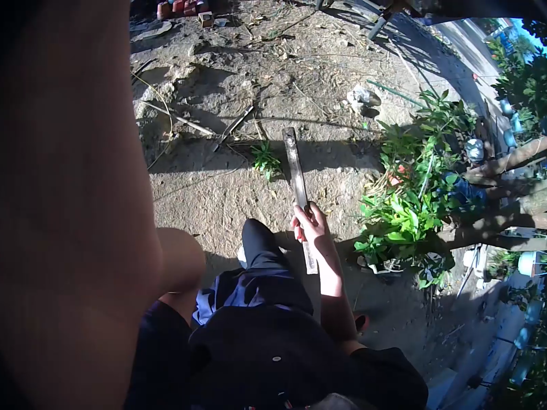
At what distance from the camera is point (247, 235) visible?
84.1 centimetres

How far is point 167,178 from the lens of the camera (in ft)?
4.515

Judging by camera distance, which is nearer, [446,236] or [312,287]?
[312,287]

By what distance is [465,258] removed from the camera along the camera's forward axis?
175.4cm

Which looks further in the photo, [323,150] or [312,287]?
[323,150]

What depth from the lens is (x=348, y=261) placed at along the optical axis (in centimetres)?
151.0

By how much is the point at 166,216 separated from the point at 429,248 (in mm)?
1872

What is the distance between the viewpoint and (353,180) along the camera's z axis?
1590 mm

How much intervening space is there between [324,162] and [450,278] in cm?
207.6

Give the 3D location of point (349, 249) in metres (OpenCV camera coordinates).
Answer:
(0.580, 0.340, 1.528)

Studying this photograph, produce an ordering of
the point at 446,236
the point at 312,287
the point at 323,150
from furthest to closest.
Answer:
the point at 323,150 → the point at 446,236 → the point at 312,287

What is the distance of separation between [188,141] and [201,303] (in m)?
1.228

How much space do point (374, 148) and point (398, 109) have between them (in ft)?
1.768

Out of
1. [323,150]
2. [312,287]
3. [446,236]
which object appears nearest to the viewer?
[312,287]

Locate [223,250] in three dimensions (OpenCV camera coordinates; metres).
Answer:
(-0.355, 0.314, 1.423)

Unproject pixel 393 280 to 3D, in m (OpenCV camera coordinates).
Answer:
(1.081, 0.689, 1.610)

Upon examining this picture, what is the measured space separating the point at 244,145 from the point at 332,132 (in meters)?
0.728

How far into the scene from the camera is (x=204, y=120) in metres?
1.447

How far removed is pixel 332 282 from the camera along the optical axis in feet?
1.438

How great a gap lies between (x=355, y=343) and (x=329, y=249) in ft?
0.717

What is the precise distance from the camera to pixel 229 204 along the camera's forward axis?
1464 millimetres

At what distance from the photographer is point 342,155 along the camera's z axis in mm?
1610
